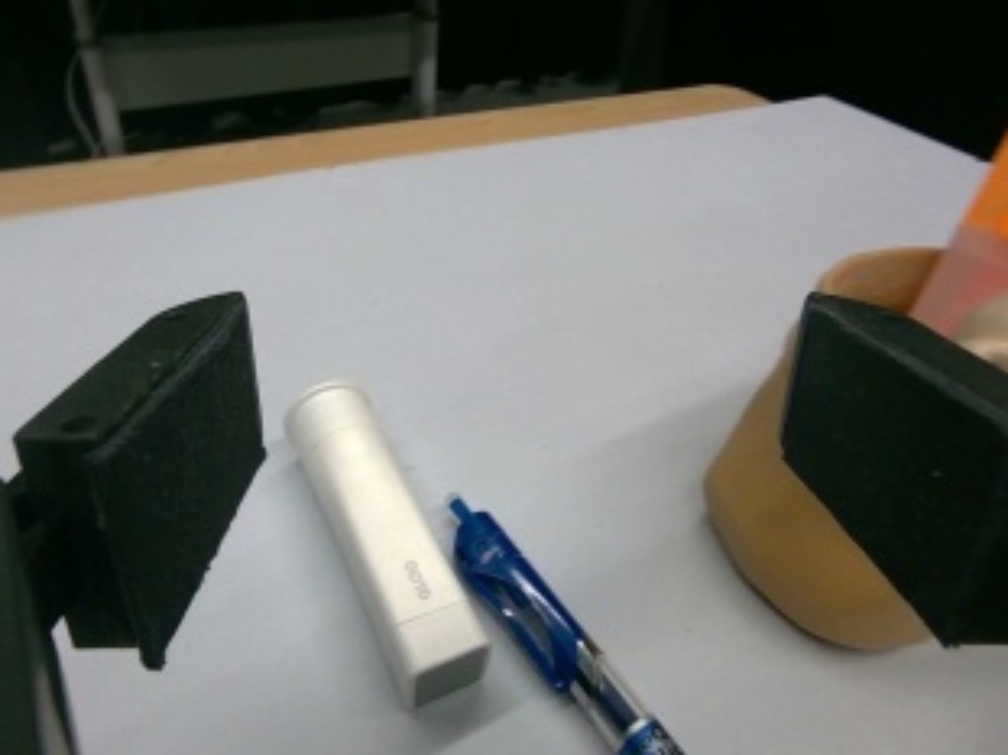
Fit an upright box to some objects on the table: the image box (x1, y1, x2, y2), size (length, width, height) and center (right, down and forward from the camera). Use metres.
1. white rectangular stick device: [285, 382, 489, 706]; [0.088, 0.022, 0.023]; [-0.033, 0.040, 0.181] m

